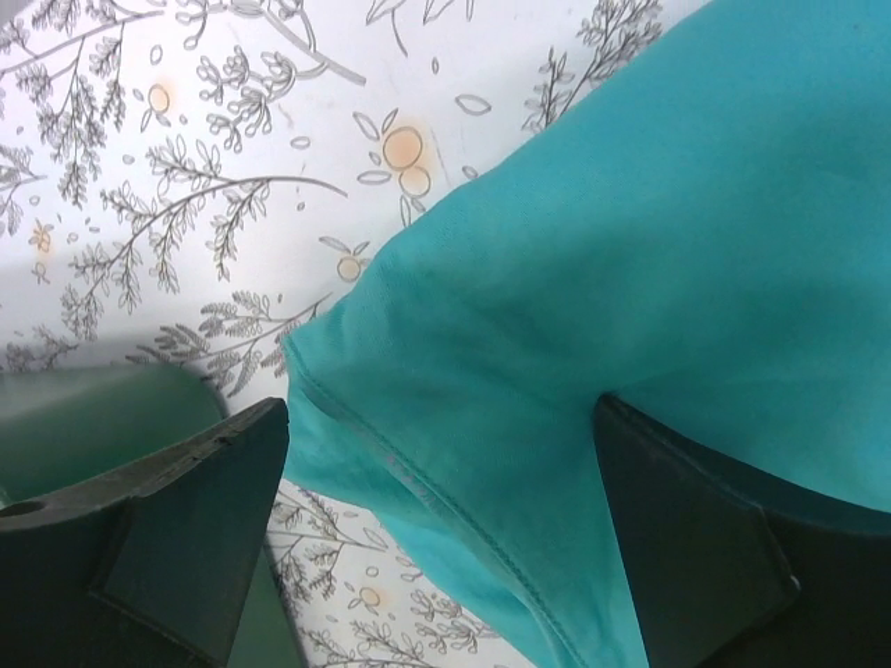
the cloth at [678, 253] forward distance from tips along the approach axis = 1.1 cm
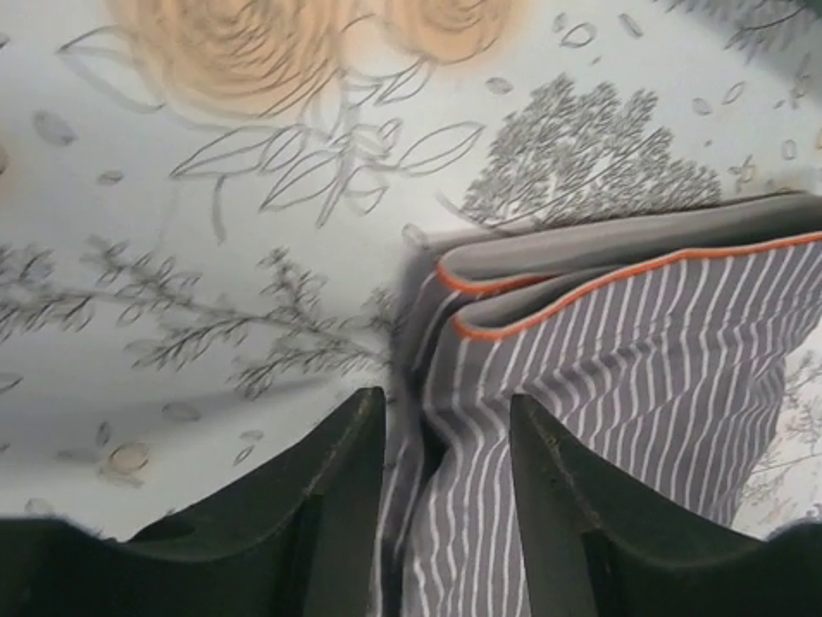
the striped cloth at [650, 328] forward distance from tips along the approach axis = 3.9 cm
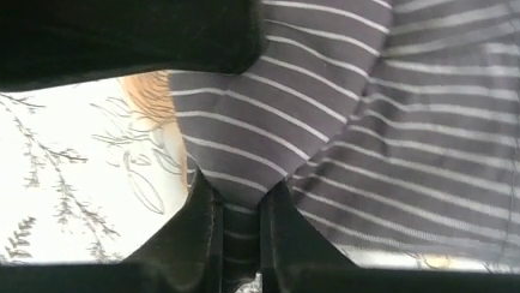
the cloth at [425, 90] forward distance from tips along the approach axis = 1.6 cm
